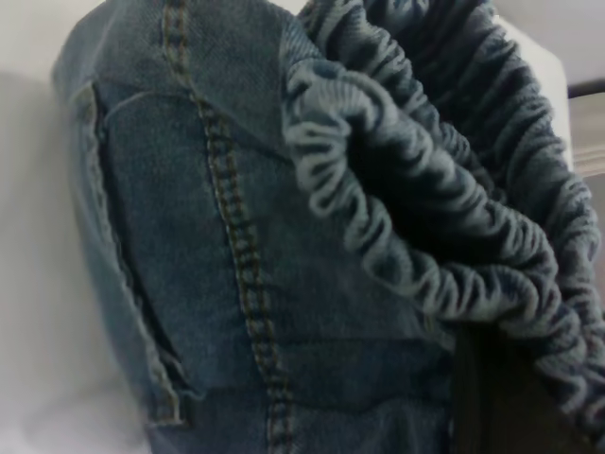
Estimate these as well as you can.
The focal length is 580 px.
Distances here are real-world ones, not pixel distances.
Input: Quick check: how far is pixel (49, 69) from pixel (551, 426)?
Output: The distance is about 31.4 centimetres.
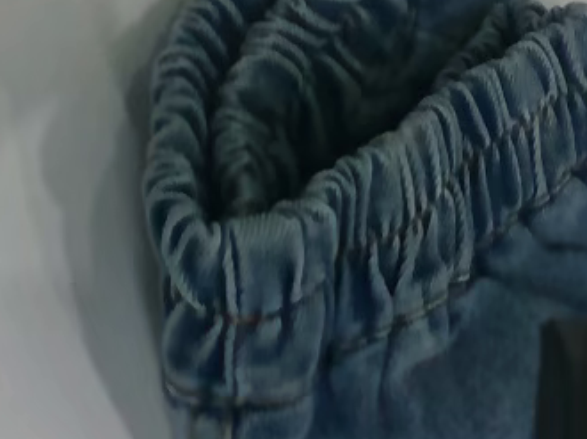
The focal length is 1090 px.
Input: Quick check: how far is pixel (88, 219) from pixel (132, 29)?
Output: The distance is about 4.2 centimetres.
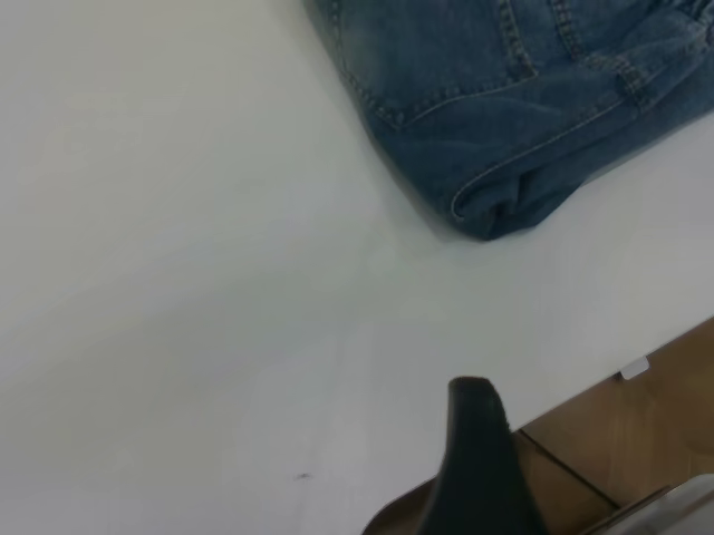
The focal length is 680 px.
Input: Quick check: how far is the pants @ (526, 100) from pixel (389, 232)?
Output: The distance is about 12.5 centimetres.
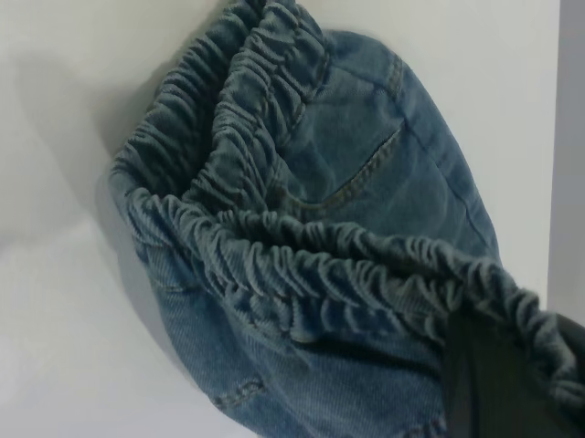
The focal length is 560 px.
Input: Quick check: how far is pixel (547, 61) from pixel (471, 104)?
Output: The distance is about 10.9 centimetres.
